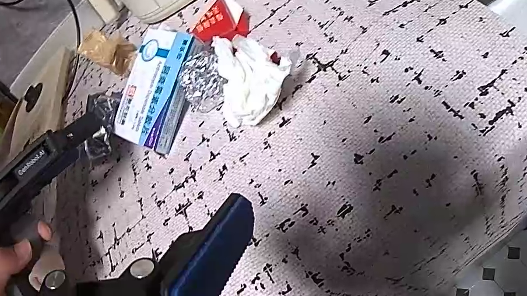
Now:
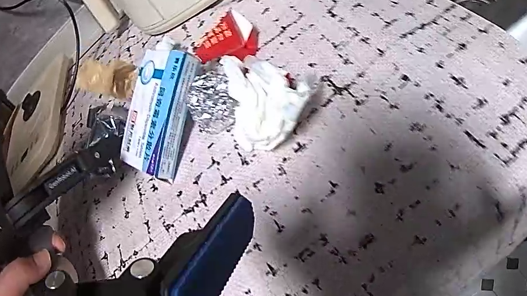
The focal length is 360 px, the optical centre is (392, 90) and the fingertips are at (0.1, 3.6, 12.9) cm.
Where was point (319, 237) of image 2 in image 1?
[300, 207]
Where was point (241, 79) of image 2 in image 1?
[230, 58]
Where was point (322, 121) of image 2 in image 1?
[306, 96]
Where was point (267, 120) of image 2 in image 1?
[252, 94]
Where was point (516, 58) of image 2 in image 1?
[496, 32]
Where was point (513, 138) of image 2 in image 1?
[491, 109]
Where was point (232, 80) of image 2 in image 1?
[222, 59]
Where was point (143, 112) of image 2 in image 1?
[144, 88]
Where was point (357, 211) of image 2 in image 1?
[336, 181]
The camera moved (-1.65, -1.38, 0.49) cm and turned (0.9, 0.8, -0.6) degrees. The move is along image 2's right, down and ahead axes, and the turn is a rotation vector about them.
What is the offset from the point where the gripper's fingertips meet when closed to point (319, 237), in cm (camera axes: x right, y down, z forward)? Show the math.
In image 1: (300, 207)
Lens distortion: large, but it mostly cancels out here
Without the rotation = (300, 207) rotated by (-0.9, -0.8, 0.6) degrees = (293, 213)
Parallax in x = 293 - 319 = -26 px
Pixels from centre = 293 - 392 = -99 px
Depth = (focal length × move right - pixels from centre × move ahead) / parallax = (360 × (-1.65) - (-99) × 0.49) / (-26) = (-594 - (-48.51)) / (-26) = -545.49 / (-26) = 21.0 cm
Right of the camera ≈ -4.6 cm
Down from the camera ≈ 9.3 cm
From the fingertips = (right, down, depth) - fingertips = (-4.6, 9.3, 21.0) - (0.1, 3.6, 12.9) = (-4.7, 5.7, 8.1) cm
Between the fingers? no
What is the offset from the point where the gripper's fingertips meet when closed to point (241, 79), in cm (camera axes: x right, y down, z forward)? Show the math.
In image 1: (230, 58)
Lens distortion: too large to triangulate
Depth ≈ 24.5 cm
Right of the camera ≈ -11.0 cm
Down from the camera ≈ -0.8 cm
From the fingertips = (right, down, depth) - fingertips = (-11.0, -0.8, 24.5) - (0.1, 3.6, 12.9) = (-11.1, -4.4, 11.6) cm
Between the fingers? no
